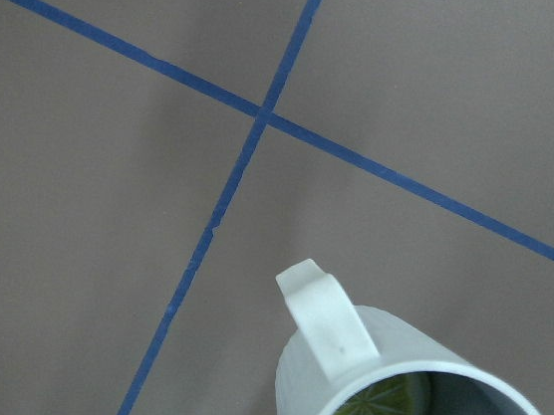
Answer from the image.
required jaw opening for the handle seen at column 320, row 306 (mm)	19
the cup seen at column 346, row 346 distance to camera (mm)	149
